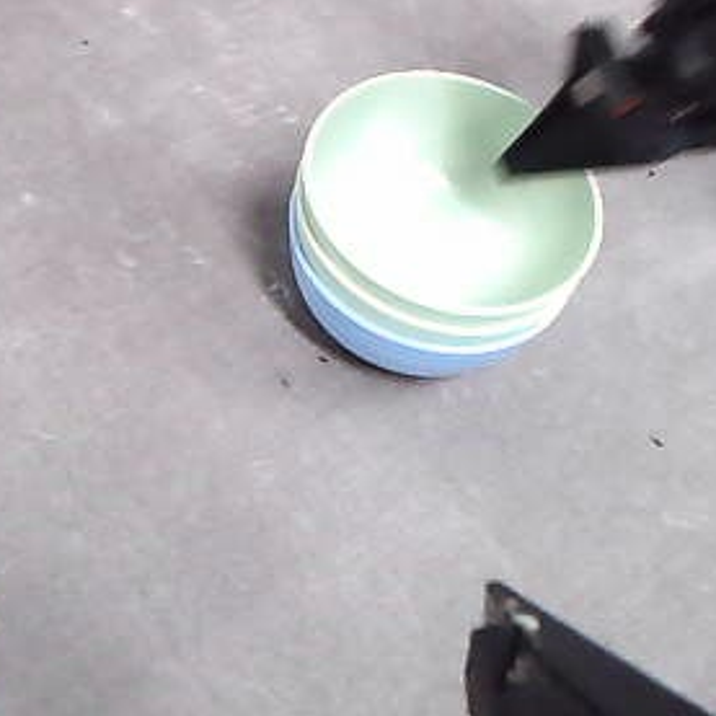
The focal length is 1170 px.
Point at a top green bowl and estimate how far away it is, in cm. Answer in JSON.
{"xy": [409, 205], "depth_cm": 59.0}
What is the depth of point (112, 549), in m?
0.499
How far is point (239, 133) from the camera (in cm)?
66.1
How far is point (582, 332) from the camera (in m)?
0.616
